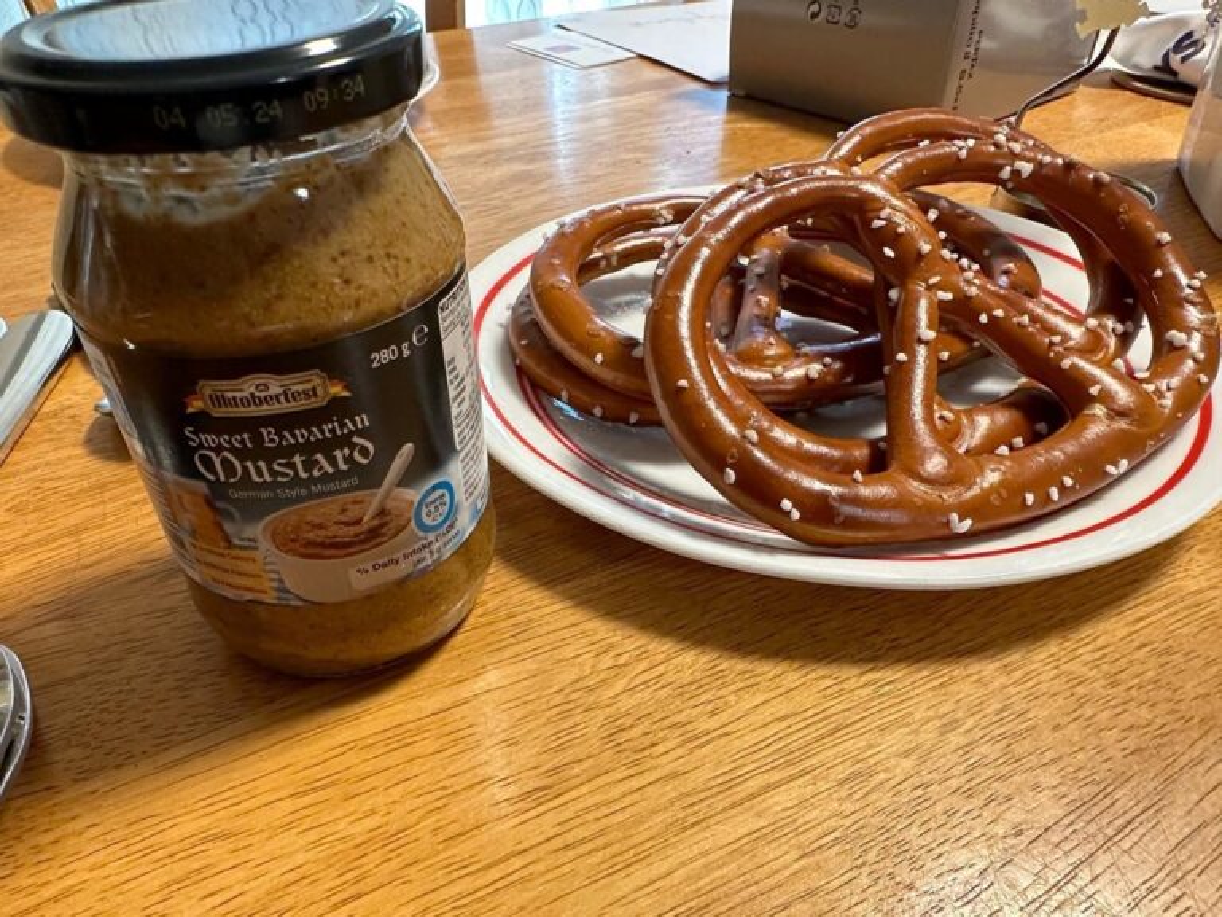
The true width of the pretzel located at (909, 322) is one hundred twenty millimetres.
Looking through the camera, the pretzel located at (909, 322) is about three hundred three millimetres away.
